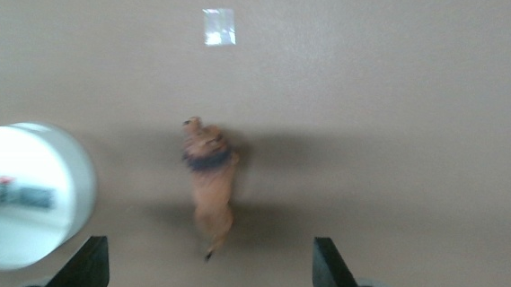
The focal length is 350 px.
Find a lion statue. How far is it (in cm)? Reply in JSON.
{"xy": [210, 185], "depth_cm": 27.3}
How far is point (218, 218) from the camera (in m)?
0.28
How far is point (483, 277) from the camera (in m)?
0.29
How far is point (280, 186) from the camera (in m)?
0.29
